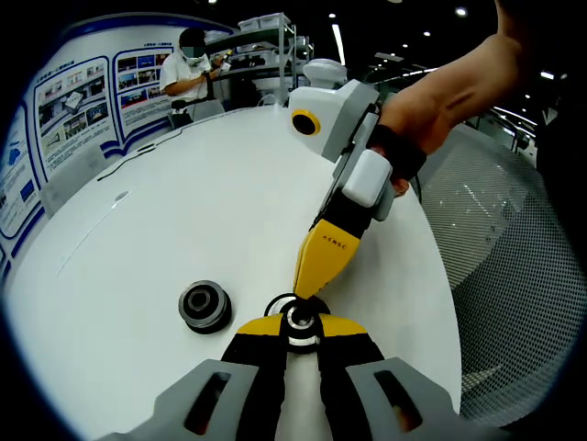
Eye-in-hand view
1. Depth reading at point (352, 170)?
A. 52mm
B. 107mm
B
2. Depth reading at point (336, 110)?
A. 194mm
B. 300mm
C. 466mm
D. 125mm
D
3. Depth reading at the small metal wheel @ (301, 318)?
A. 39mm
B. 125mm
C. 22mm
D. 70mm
B
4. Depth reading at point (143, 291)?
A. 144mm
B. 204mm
A
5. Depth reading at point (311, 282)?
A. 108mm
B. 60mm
A
